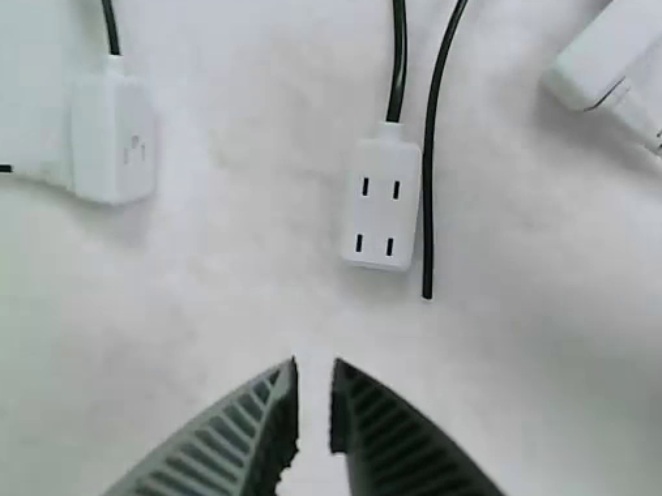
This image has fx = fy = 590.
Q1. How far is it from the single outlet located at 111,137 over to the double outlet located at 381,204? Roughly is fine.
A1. 4 in

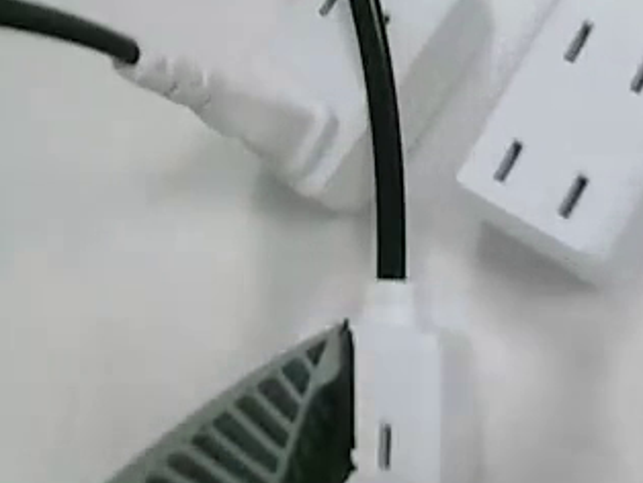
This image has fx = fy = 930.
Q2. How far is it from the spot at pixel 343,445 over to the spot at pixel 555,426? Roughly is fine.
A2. 2 in

